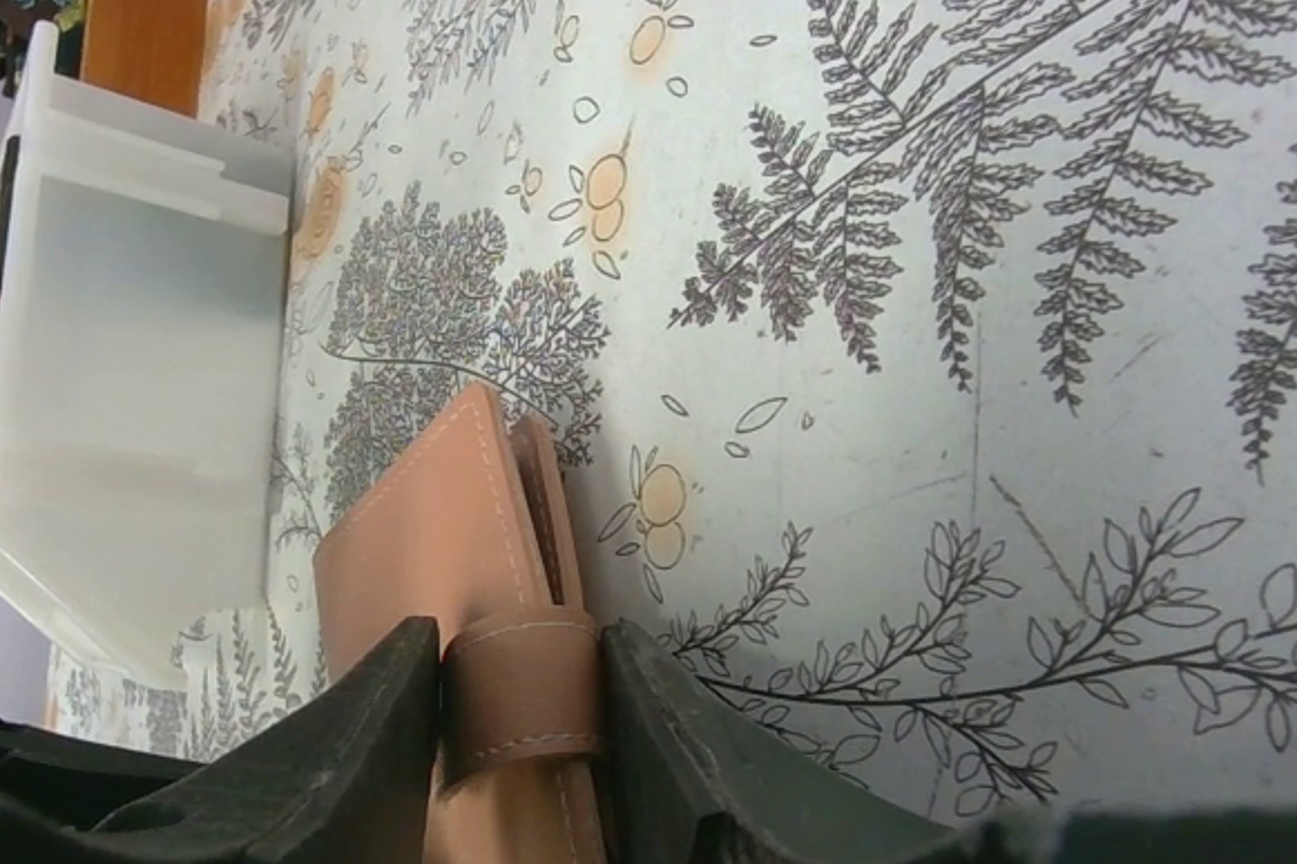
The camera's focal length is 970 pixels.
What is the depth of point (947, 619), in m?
0.109
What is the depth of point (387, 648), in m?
0.127
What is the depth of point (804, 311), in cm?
13.0
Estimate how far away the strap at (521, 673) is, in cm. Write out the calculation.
Real size: about 2.0 cm
Endpoints: (521, 610), (521, 760)
Size in the image = 760 - 610 = 150 px
Depth = focal length * real size / size in the image = 970 * 2.0 / 150 = 12.9 cm
